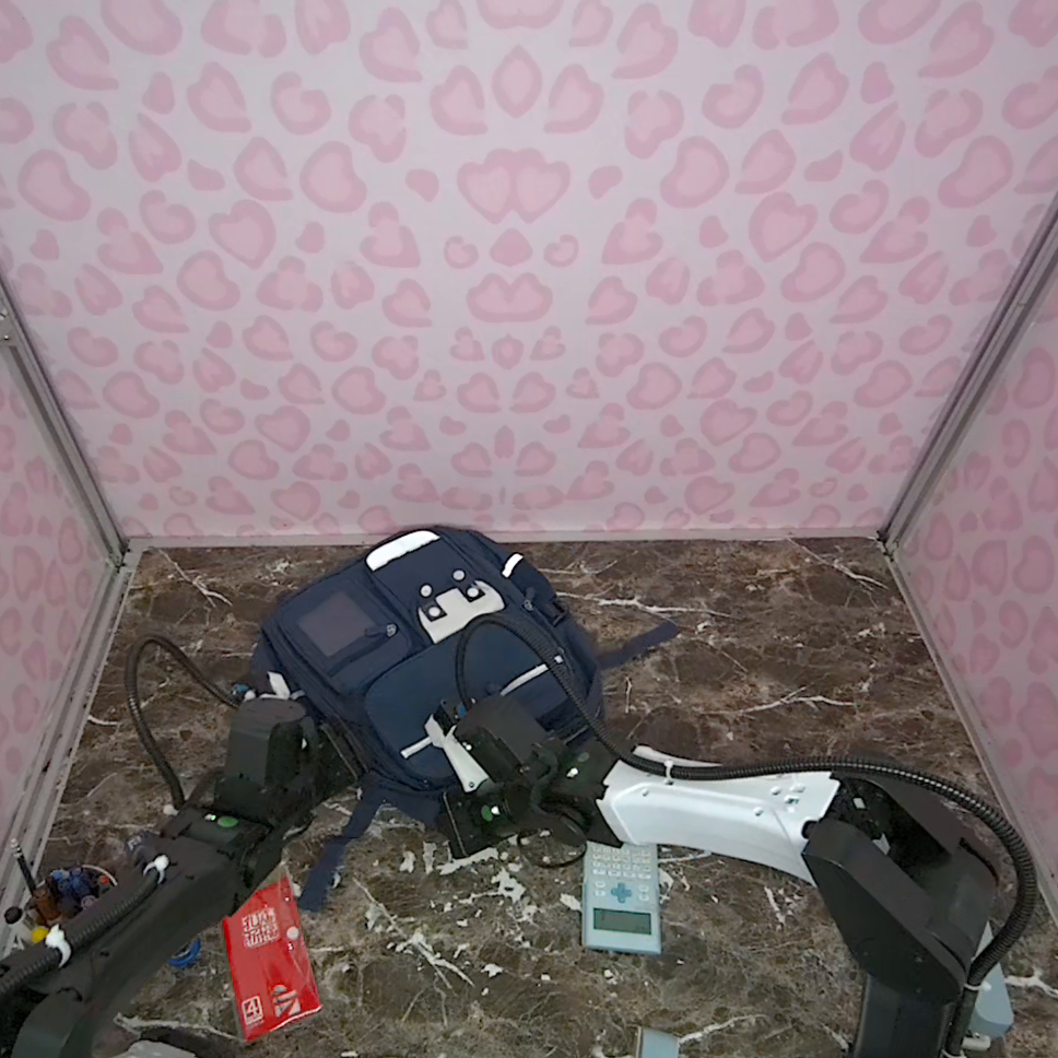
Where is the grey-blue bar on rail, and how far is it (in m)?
(658, 1051), 0.756 m
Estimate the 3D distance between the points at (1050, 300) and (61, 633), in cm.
131.1
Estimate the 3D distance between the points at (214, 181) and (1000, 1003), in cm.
113.7
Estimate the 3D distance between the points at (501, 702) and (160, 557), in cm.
72.9
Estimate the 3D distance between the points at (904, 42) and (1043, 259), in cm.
30.0
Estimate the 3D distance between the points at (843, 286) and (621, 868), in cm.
72.7
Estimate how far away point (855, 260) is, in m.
0.951
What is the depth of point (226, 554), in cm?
122.4
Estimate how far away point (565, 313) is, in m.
1.000
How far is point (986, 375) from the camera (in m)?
1.025
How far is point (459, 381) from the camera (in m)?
1.064
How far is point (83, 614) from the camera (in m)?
1.204
